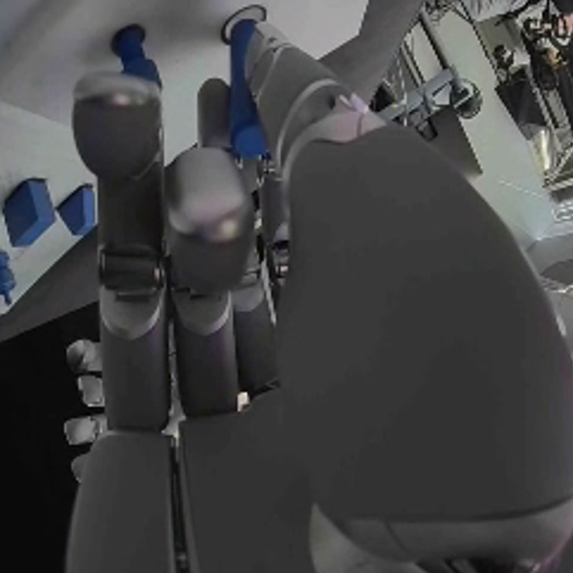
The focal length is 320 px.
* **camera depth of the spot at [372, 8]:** 182 mm
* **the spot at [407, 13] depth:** 222 mm
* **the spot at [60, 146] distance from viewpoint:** 114 mm
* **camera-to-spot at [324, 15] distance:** 153 mm
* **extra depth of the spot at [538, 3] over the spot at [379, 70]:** 1070 mm
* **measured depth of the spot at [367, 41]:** 238 mm
